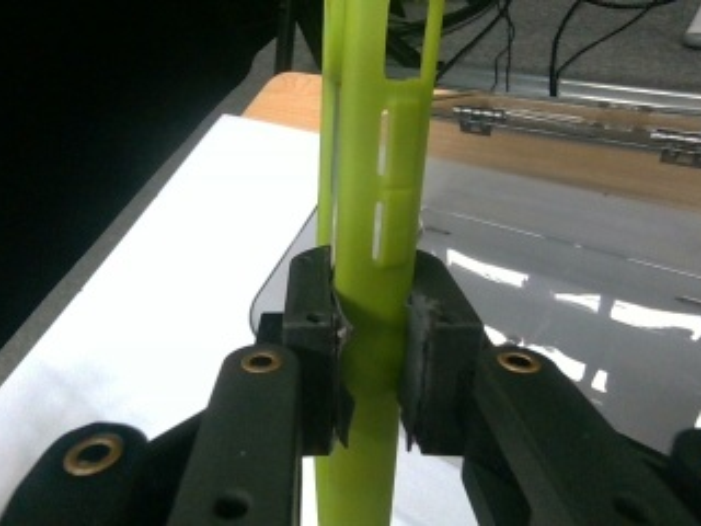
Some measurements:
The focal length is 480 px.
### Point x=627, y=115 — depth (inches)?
14.5 in

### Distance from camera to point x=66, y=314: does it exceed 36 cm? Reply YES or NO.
YES

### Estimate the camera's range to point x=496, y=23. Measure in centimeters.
135.5 cm

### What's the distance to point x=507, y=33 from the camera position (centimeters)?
135.1 cm

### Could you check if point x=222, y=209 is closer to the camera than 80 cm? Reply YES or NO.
YES

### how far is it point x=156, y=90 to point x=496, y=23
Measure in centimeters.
94.0 cm

